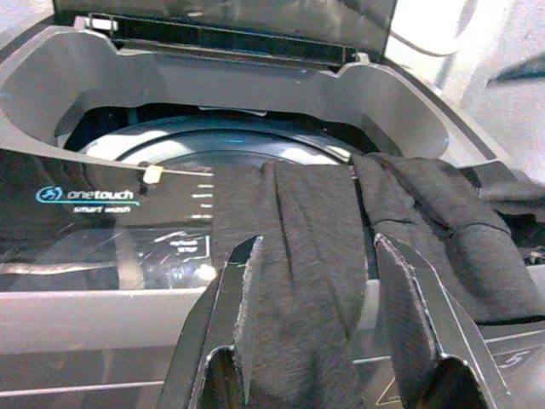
(1) Distance of the garment at <302, 256> from the lens? Answer in centimeters. Roughly is fine. Format: JSON
Solution: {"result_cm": 17}
(2) depth of the point at <404, 164>
Answer in centimeters. Roughly is fine. Format: JSON
Solution: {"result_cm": 24}
(3) 13 cm: is the point at <60, 146> farther than that from the camera? Format: JSON
Solution: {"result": true}
(4) Is it the case that the point at <110, 48> lies farther from the camera than the point at <396, 201>? Format: JSON
Solution: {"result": true}
(5) depth check: the point at <67, 281> vs the point at <75, 77>, which is farther
Format: JSON
Solution: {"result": "point at <75, 77>"}
(6) Is the point at <384, 301> in excess of 17 cm from the lens? Format: JSON
Solution: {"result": false}
